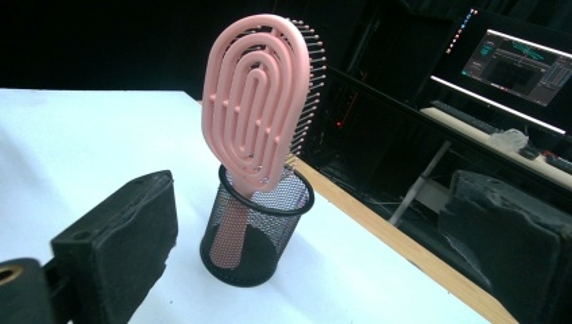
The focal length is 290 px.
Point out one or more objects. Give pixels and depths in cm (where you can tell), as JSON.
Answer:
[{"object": "monitor", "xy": [516, 64], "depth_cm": 126.2}, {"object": "black mesh cup", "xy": [255, 234]}, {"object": "pink hairbrush", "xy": [259, 101], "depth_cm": 18.0}]

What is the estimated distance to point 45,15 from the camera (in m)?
0.892

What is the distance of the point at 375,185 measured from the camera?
200.2cm

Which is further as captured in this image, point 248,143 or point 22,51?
point 22,51

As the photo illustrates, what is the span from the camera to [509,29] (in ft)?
4.099

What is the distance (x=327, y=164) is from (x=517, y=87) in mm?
1158

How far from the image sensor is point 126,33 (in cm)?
108.5

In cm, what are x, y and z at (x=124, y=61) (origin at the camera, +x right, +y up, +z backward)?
(-62.7, 39.8, -114.0)

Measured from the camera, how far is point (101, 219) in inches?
2.43

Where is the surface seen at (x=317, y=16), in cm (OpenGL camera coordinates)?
(16.6, 73.7, -147.0)

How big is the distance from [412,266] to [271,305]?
225 mm

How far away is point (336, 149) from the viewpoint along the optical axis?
2.159 m

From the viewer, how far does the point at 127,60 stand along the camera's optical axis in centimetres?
114.6

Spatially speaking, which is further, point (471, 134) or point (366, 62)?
point (366, 62)

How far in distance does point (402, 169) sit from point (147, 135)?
1.664 meters

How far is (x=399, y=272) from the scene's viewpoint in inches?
14.92

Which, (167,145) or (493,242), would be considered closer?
(493,242)
